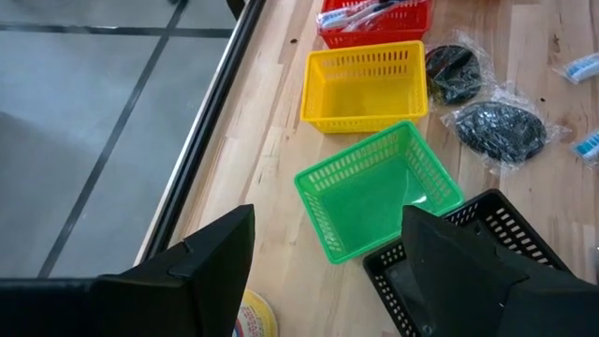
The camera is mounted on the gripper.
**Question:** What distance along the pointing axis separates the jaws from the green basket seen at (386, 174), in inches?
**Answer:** 10.5

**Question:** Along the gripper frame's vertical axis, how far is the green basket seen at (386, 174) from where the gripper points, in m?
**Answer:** down 0.080

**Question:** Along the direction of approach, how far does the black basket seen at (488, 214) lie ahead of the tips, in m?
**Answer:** 0.193

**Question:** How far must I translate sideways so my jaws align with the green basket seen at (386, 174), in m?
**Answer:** right 0.097

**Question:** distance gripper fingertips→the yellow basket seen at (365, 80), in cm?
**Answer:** 37.8

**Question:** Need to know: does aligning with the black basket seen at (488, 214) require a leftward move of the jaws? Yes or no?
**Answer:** no

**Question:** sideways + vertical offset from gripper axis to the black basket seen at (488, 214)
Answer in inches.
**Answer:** right 7.5, then down 3.9

